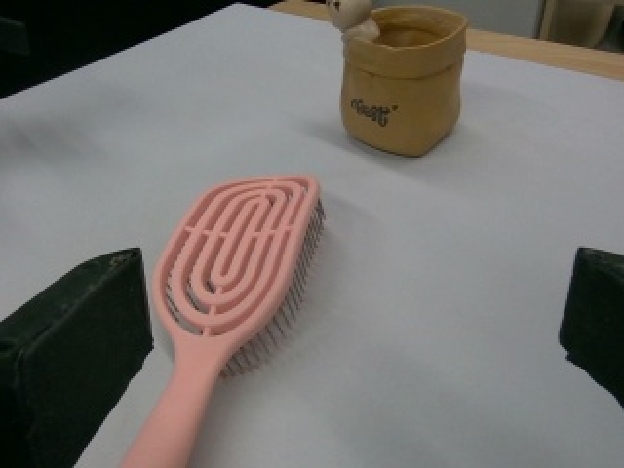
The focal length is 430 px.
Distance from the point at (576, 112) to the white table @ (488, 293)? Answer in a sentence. The actual distance between the white table @ (488, 293) and the point at (576, 112) is close to 18.5cm.
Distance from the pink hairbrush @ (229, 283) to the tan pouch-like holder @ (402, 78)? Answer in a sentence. The actual distance between the tan pouch-like holder @ (402, 78) and the pink hairbrush @ (229, 283) is close to 16.1cm.
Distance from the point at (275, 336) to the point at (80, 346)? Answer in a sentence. The actual distance between the point at (80, 346) and the point at (275, 336) is close to 13.5cm.
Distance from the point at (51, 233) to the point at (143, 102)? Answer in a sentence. The actual distance between the point at (143, 102) and the point at (51, 233) is close to 19.0cm.
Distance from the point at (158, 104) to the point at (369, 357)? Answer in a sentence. The actual distance between the point at (369, 357) and the point at (158, 104) is close to 34.7cm.
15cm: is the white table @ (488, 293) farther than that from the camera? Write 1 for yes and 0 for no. 1
